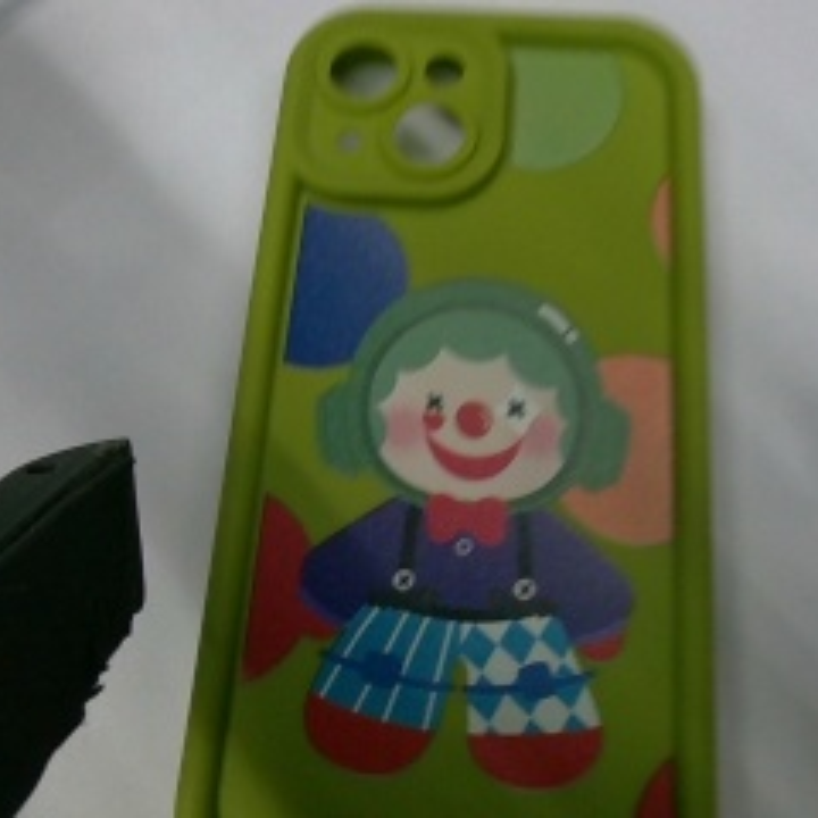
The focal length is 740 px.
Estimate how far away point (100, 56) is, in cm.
15.1
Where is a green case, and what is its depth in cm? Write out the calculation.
Pixel: (455, 669)
Opposite edges: (236, 414), (703, 414)
Size in pixels = 703 - 236 = 467 px
True size ≈ 7.3 cm
Depth = focal length × true size / size in pixels = 740 × 7.3 / 467 = 11.6 cm
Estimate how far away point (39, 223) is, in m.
0.141
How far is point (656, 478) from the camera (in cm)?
11.4
